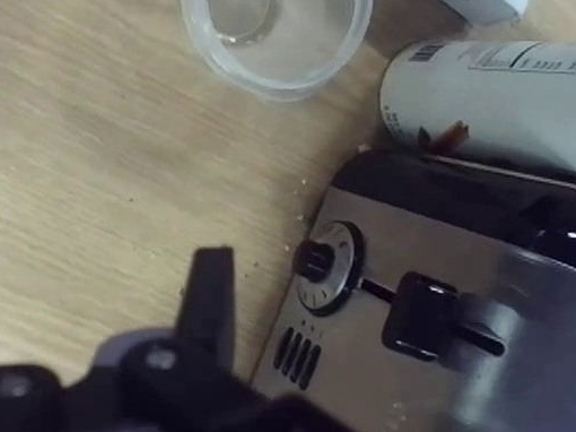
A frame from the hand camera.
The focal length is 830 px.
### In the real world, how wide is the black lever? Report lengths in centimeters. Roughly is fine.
3 cm

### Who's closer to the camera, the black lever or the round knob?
the black lever

